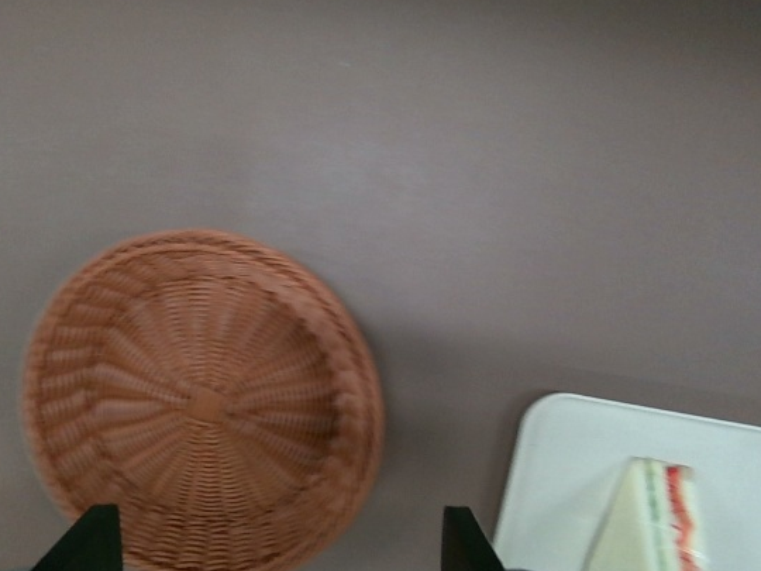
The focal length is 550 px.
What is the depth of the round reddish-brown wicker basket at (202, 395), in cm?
42.7
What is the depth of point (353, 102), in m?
0.44
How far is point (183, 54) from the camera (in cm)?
44.2
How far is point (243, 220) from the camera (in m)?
0.46
